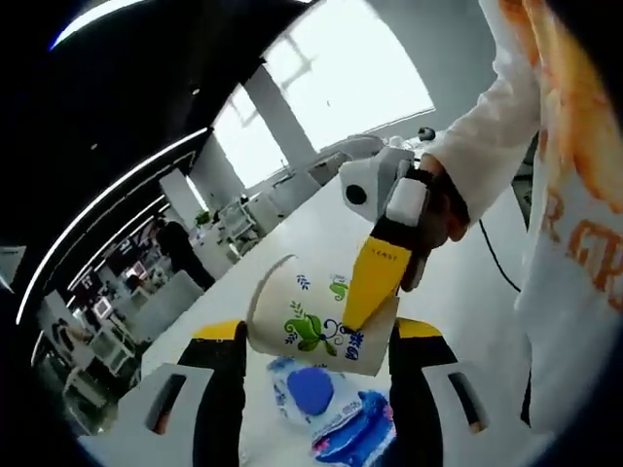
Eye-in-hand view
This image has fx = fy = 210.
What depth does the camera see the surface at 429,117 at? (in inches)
about 63.4 inches
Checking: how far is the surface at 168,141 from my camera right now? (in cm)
about 305.5 centimeters
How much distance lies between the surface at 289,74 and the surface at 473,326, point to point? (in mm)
about 3047 millimeters
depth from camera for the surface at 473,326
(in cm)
about 23.6 centimeters
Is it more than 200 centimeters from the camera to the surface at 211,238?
yes
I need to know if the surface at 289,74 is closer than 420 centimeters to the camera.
yes
